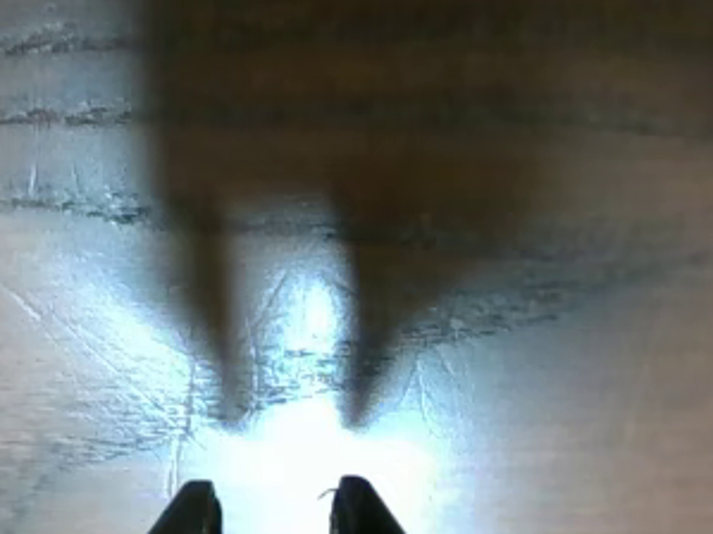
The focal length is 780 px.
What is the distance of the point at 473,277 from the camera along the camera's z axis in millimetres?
95

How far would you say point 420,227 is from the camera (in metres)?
0.092

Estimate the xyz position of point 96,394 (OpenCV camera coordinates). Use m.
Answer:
(-0.036, 0.017, 0.103)

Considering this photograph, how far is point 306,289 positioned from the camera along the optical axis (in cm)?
9.6

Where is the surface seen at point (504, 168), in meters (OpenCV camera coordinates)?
(0.016, -0.011, 0.088)

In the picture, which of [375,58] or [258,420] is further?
[258,420]

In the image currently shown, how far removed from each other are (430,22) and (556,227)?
0.092 ft

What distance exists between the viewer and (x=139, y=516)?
114mm

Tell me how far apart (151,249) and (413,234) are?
0.032 meters

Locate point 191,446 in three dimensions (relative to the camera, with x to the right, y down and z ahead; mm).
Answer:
(-23, 25, 107)

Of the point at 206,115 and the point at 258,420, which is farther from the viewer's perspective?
the point at 258,420

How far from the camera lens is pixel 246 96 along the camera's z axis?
0.084m

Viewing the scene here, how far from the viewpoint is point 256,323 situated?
9.8 centimetres

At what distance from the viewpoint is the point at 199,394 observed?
0.103 metres

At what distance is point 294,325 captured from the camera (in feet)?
0.321

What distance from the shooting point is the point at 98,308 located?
0.096 m

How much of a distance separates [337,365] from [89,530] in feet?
0.163

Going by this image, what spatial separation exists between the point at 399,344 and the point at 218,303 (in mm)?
23

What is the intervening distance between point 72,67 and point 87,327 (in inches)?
1.34

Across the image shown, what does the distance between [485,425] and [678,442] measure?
0.025 m
